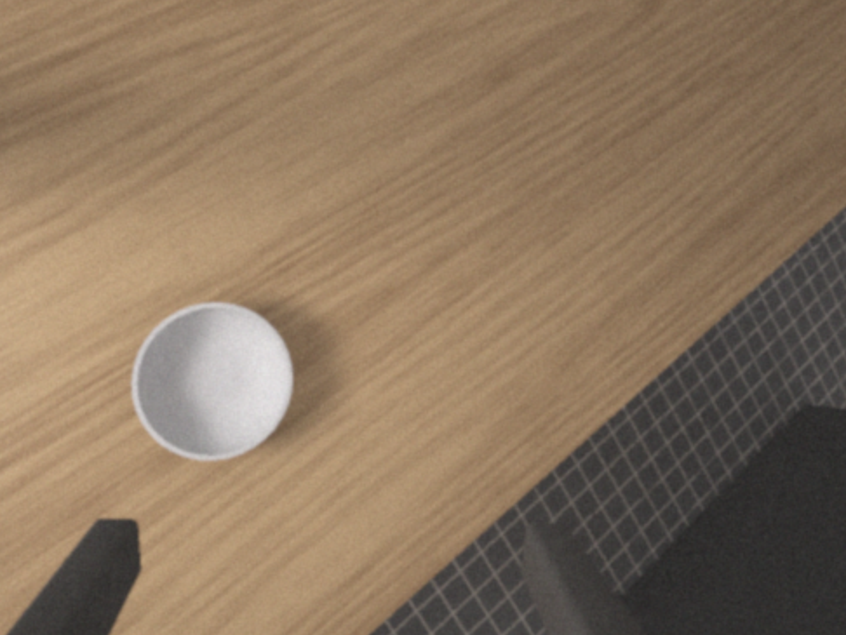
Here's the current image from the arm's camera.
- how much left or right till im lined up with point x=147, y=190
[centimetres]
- left by 13.1 cm
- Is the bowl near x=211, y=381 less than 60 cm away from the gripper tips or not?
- yes
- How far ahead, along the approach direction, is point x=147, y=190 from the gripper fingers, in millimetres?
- roughly 315 mm
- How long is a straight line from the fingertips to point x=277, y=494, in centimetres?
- roughly 33.1 cm
